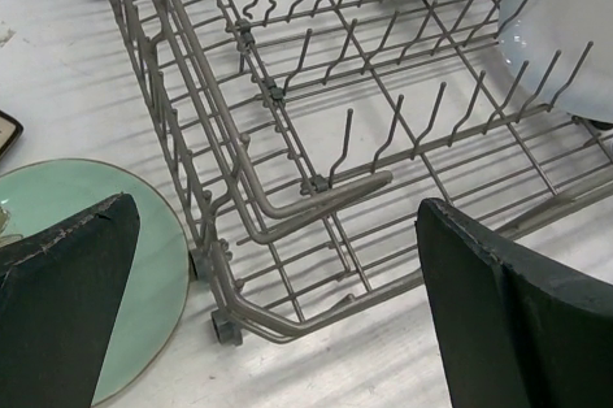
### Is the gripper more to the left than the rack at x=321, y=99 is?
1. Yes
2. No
1

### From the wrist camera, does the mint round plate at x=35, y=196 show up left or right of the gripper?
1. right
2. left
2

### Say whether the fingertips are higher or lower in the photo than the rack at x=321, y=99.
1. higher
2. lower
2

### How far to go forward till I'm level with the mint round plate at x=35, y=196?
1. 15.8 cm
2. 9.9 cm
1

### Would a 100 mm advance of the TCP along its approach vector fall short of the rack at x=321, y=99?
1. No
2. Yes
2

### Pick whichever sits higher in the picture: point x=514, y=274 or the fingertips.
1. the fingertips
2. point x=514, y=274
1

